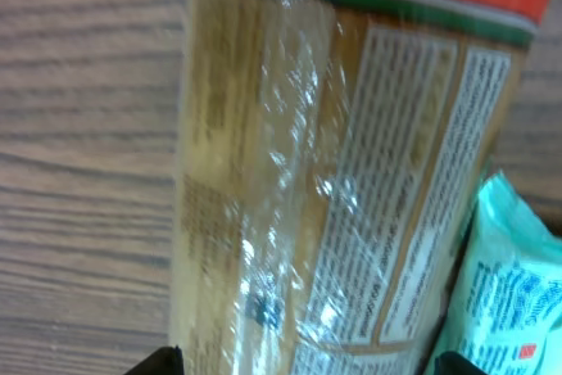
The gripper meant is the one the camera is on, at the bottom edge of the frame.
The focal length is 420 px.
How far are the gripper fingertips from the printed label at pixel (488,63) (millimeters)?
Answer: Approximately 76 mm
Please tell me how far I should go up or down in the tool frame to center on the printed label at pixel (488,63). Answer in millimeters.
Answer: 65 mm up
